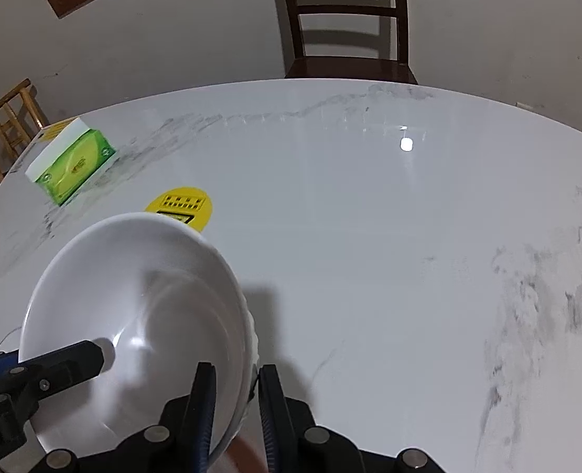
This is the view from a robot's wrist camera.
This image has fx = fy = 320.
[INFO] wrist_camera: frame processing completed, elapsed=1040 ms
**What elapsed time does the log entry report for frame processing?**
1040 ms

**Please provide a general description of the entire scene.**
A black gripper is positioned at a white bowl above a white table with grey marbling. A round yellow item and a green and white item rest on the table, and a dark wooden chair stands on the far side against a grey wall.

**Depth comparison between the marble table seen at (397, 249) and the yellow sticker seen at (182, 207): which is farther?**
the yellow sticker

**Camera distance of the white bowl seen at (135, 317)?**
~149 mm

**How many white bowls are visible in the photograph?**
There is one white bowl visible.

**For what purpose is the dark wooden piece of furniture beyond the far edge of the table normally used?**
Sitting.

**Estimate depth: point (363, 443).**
~206 mm

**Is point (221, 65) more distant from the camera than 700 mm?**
yes

